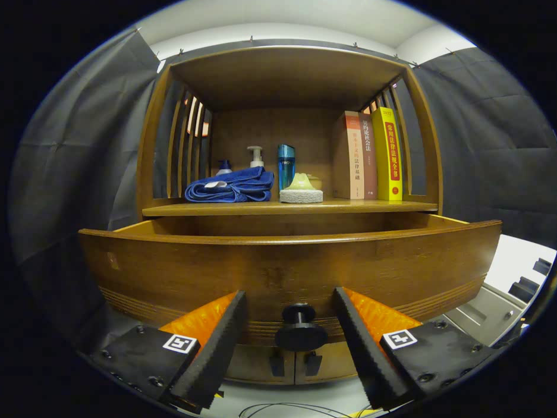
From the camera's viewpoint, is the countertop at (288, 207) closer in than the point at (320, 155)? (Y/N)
Y
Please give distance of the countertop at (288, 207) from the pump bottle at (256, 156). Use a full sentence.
The 3D distance between the countertop at (288, 207) and the pump bottle at (256, 156) comes to 38.7 centimeters.
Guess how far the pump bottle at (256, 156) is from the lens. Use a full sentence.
The pump bottle at (256, 156) sits 61.4 centimeters from the camera.
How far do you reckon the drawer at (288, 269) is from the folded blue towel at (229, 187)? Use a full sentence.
The drawer at (288, 269) and the folded blue towel at (229, 187) sit about 29.5 centimeters from each other.
